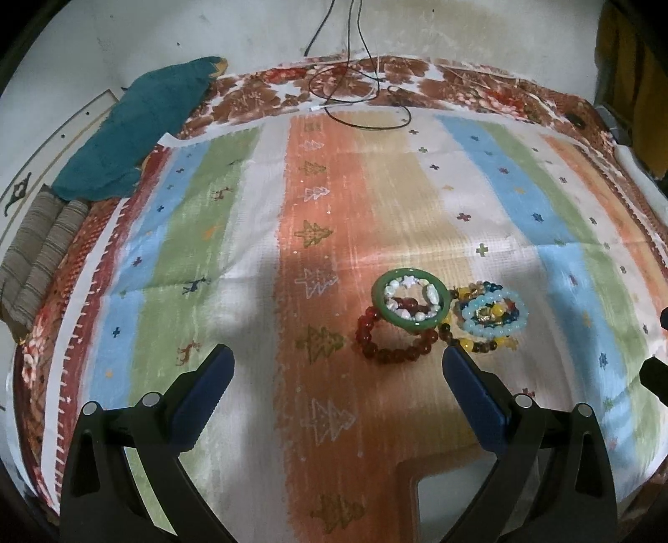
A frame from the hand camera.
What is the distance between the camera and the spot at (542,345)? 19.9 cm
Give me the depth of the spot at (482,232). 27.8 cm
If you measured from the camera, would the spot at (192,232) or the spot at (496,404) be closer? The spot at (496,404)
